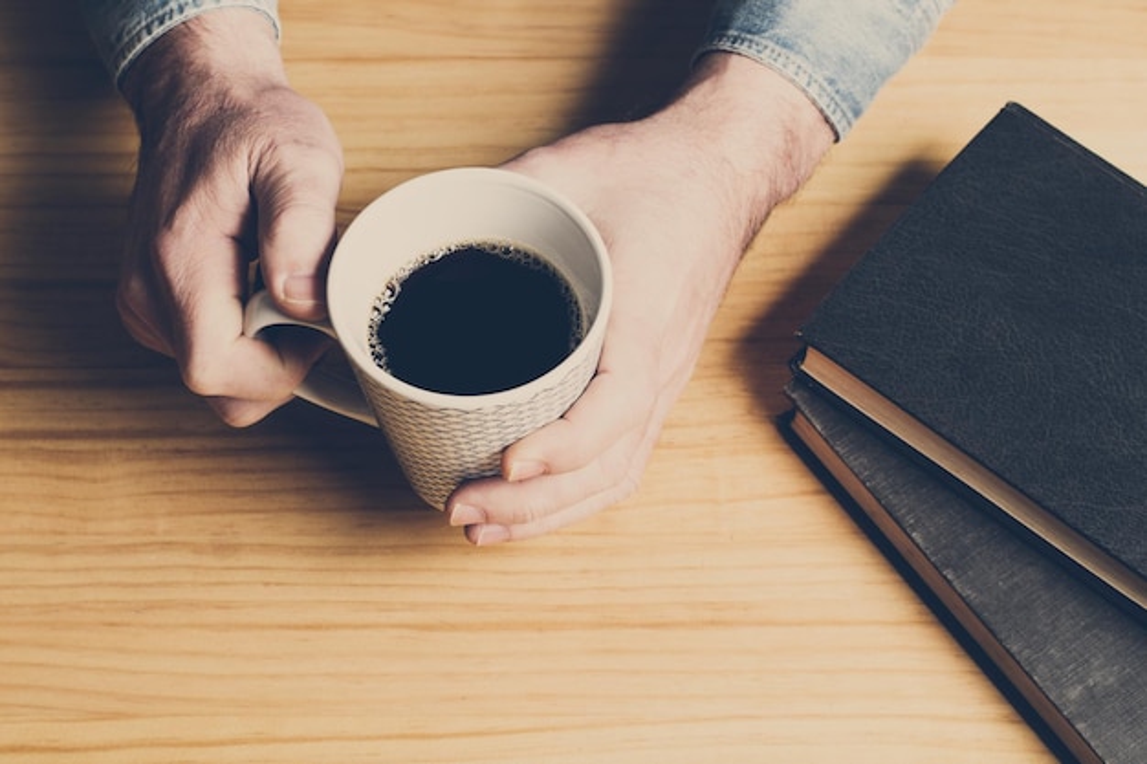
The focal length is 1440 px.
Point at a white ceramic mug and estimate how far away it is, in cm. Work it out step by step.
Pixel: (404, 240)
Edge pixels: (393, 449), (517, 174)
Span in pixels = √((517 − 393)² + (449 − 174)²) = 302 px
Actual span ≈ 9.4 cm
Depth = focal length × actual span / span in pixels = 1440 × 9.4 / 302 = 44.8 cm
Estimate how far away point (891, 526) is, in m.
0.513
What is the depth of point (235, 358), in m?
0.465
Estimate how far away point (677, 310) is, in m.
0.517
